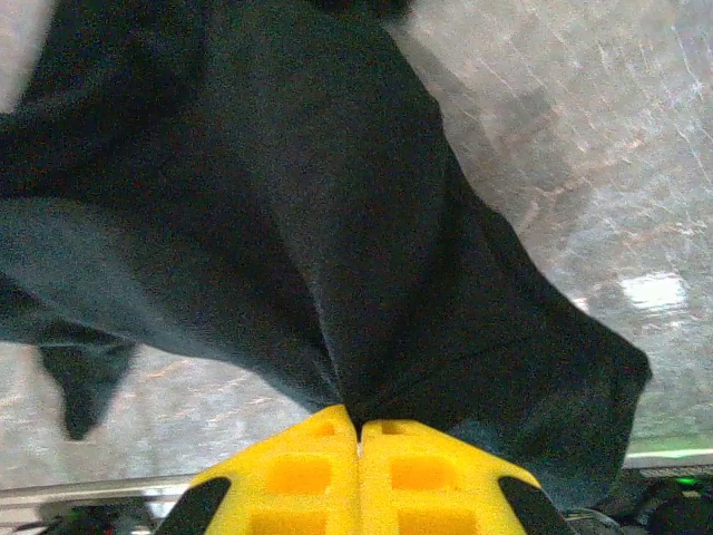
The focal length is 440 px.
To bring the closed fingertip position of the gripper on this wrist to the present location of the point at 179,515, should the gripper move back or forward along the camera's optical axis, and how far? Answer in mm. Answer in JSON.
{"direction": "back", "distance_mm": 38}

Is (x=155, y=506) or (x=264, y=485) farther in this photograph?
(x=155, y=506)

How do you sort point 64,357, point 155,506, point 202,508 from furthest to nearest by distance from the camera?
point 155,506 > point 64,357 > point 202,508

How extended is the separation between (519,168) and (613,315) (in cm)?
10.2

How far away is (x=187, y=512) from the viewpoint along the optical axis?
0.056 m

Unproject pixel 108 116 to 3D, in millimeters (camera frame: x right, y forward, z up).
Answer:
(-164, 280, 95)

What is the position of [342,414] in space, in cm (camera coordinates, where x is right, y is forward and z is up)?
(-0.4, 8.6, -3.0)

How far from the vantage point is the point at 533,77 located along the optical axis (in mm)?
229

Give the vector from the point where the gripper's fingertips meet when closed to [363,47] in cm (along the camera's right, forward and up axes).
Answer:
(0.1, 13.0, 14.7)

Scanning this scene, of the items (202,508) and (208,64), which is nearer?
(202,508)

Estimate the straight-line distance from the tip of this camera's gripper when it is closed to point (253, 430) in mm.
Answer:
328

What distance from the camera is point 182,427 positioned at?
41.8cm

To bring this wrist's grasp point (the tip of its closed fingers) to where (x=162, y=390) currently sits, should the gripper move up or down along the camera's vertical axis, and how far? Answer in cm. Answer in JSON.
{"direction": "down", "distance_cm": 8.5}

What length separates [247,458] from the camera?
69mm

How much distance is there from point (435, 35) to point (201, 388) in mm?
338

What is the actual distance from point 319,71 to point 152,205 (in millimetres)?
144

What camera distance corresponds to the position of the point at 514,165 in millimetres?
246

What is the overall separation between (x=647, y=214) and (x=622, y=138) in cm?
4.3

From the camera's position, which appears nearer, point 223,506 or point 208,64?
point 223,506

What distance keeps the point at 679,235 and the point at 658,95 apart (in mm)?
73

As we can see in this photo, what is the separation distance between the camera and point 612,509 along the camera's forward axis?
0.290m

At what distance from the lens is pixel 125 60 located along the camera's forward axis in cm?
26.9

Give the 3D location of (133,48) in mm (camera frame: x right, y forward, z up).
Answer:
(-142, 268, 134)

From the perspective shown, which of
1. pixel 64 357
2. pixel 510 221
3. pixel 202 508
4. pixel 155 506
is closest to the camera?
pixel 202 508

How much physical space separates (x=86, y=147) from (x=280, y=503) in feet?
0.977

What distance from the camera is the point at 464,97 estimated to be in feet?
0.798

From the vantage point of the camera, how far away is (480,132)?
24.6 cm
